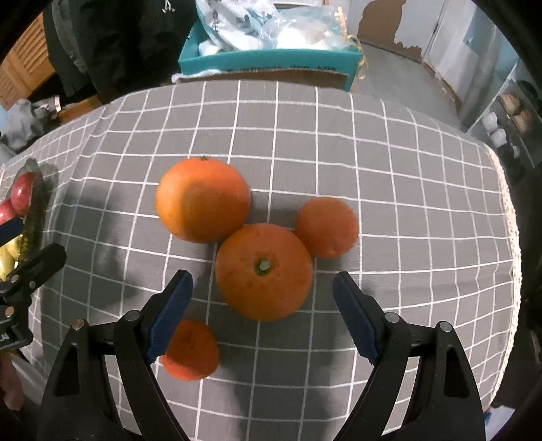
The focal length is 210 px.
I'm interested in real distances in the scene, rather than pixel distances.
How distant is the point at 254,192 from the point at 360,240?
100mm

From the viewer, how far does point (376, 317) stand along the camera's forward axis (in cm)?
7.1

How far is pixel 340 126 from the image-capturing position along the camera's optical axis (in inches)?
7.27

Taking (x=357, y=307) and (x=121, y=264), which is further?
(x=121, y=264)

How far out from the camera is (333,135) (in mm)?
185

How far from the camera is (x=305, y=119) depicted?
7.38 inches

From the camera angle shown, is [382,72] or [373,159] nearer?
[373,159]

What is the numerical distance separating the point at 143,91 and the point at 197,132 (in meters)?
0.118

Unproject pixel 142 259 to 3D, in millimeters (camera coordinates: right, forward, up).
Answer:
(-104, 158, -35)

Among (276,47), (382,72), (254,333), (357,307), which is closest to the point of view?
(357,307)

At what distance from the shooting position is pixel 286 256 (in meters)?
0.112

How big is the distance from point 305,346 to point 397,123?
0.237 metres

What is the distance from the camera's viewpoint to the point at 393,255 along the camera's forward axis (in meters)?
0.157

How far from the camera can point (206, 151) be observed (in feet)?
0.618

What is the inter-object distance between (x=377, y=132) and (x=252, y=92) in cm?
13.8

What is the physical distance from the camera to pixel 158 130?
195 millimetres

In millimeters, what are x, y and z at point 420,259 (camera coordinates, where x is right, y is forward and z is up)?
(148, 152, -38)

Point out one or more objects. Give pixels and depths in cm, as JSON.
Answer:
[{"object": "stemmed orange", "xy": [263, 271], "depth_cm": 10.8}, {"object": "small orange", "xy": [327, 226], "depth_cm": 12.9}, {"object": "smallest orange", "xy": [191, 351], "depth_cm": 10.3}, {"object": "big orange", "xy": [202, 199], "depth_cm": 11.7}]
